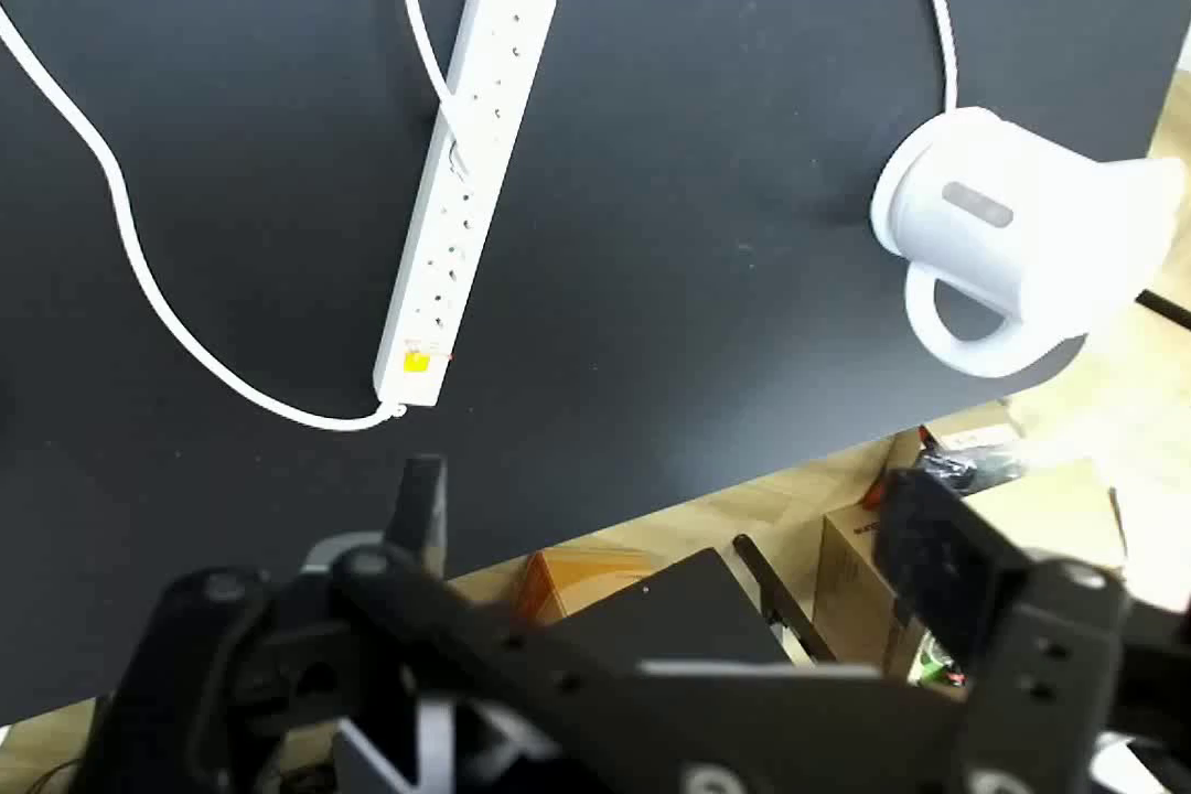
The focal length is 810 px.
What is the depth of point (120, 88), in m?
0.518
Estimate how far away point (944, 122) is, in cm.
70.3
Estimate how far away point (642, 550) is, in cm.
207.2
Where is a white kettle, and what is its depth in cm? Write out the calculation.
Location: (1005, 232)
Edge pixels: (946, 365), (1057, 144)
Apparent size = √((1057 − 946)² + (365 − 144)²) = 247 px
Actual size ≈ 21.8 cm
Depth = focal length × actual size ÷ apparent size = 810 × 21.8 ÷ 247 = 71.5 cm
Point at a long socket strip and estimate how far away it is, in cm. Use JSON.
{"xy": [444, 260], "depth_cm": 62.3}
